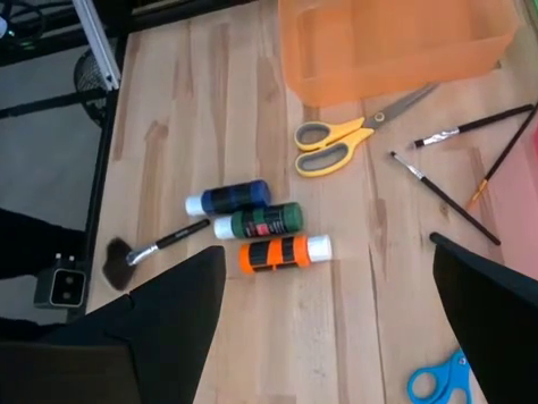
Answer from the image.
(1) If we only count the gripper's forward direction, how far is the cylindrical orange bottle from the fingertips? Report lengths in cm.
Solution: Looks like 25.4 cm.
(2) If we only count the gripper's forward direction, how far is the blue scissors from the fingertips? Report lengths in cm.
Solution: Looks like 16.9 cm.
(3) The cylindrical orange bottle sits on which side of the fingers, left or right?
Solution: From what I can see, left.
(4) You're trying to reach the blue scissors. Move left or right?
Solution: Confirmed: right.
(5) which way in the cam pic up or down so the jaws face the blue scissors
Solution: Move down in the image.
